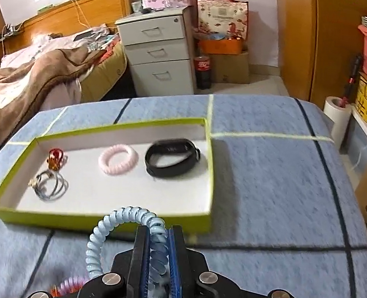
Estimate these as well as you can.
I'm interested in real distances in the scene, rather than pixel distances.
- range point [299, 54] to point [67, 96]: 43 inches
- point [67, 96] depth value: 34 inches
- true distance point [162, 249] to point [229, 172]: 7 inches
- farther of point [223, 183] and point [320, 236]: point [223, 183]
